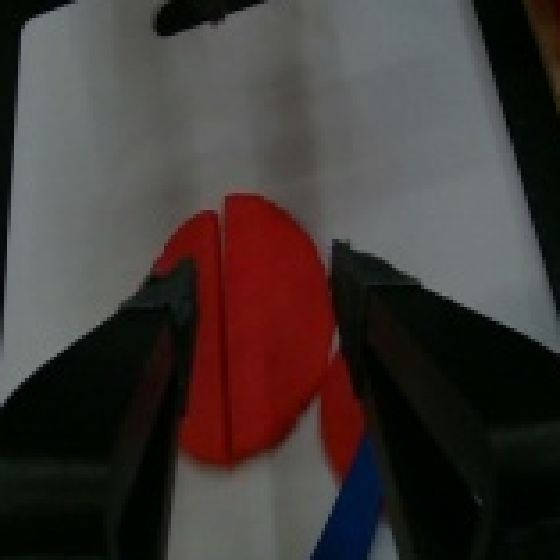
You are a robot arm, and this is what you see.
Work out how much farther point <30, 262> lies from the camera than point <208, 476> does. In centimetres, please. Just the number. 5.1
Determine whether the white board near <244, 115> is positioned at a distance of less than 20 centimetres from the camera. no
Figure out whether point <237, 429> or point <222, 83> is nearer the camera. point <237, 429>
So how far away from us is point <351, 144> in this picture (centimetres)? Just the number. 28.6
